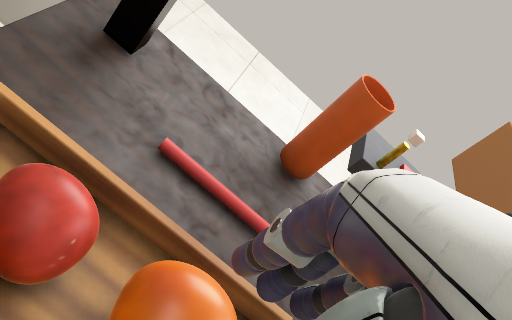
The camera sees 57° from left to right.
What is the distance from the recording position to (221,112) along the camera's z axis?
2.069ft

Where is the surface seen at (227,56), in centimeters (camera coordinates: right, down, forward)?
(-14.8, -53.6, 243.6)

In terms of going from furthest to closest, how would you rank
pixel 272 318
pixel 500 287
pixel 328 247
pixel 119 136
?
pixel 119 136 → pixel 272 318 → pixel 328 247 → pixel 500 287

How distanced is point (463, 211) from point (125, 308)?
0.819 feet

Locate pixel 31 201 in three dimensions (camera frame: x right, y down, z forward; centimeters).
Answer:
(-13.4, 2.5, 28.1)

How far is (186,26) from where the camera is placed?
92.35 inches

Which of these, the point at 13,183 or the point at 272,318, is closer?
the point at 13,183

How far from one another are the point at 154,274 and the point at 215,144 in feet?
0.977

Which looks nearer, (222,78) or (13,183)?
(13,183)

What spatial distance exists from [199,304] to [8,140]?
0.678 ft

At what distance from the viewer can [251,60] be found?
2582 millimetres

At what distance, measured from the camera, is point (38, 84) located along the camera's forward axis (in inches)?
18.01

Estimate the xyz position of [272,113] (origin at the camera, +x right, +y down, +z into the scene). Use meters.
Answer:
(0.084, -0.237, 2.393)

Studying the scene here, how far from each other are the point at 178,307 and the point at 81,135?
0.237 meters

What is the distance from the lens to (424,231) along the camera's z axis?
0.087 m

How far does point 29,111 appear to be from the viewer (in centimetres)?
35.9

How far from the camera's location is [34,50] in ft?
1.574

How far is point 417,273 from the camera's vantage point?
0.265 feet

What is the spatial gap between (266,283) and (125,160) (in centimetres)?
30.7

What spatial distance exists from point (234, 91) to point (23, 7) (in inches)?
46.22

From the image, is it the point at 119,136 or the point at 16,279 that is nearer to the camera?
the point at 16,279

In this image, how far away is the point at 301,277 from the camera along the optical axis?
0.626ft

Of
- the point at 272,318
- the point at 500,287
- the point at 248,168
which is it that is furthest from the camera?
the point at 248,168
